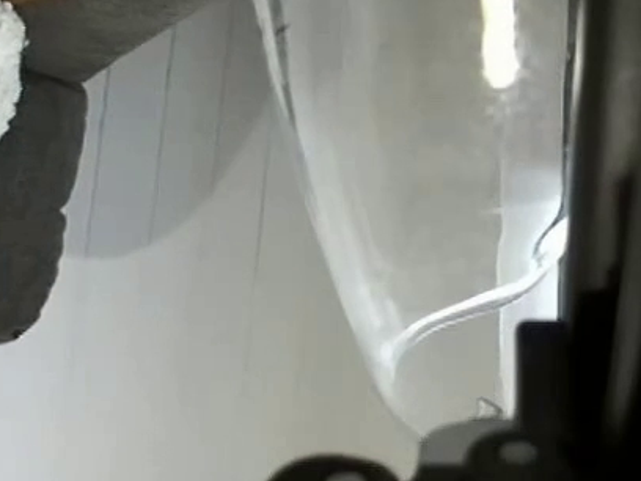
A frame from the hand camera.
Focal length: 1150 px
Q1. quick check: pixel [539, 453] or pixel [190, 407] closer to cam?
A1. Pixel [539, 453]

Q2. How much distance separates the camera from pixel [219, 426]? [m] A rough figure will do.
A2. Approx. 1.5m

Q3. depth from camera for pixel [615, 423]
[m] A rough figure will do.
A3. Approx. 0.1m

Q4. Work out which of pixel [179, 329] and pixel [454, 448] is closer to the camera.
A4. Pixel [454, 448]

